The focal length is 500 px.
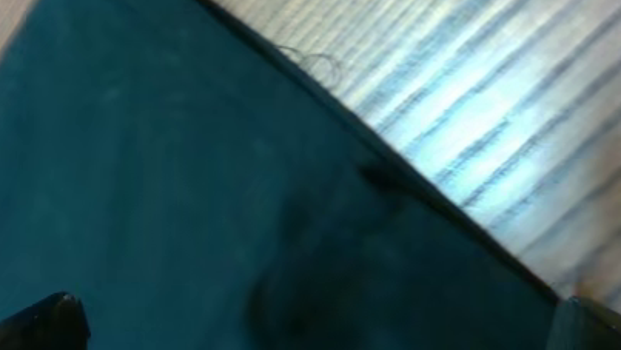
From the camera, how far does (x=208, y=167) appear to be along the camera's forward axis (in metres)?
0.171

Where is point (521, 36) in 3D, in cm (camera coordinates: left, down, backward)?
(-5.6, -3.7, -12.9)

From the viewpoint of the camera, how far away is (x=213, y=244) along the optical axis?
17.1 centimetres

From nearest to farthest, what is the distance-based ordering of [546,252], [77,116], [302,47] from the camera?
1. [546,252]
2. [302,47]
3. [77,116]

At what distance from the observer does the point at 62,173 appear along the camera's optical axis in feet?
0.661

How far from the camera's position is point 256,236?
16.4 centimetres

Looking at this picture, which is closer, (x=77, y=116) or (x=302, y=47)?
(x=302, y=47)

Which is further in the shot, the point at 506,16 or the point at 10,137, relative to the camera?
the point at 10,137

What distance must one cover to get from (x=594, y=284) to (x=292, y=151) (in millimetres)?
90

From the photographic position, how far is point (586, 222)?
125 millimetres

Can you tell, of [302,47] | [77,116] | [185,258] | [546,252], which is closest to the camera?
[546,252]

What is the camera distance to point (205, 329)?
0.569 feet

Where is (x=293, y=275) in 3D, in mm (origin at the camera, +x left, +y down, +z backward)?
(5, 31, -158)

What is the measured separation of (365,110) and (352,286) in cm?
5.2

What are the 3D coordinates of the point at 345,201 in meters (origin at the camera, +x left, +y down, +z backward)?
(-0.011, 0.008, -0.151)

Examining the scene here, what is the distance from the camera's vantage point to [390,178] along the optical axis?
0.145 m

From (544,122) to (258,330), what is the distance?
4.19 inches

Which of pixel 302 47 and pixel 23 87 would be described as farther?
pixel 23 87

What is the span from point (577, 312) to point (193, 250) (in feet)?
0.404

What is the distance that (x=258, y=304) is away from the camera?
0.539ft

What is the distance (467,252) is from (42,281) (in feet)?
0.558

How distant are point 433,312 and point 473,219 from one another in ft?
0.091

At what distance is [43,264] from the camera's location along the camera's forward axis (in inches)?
8.18
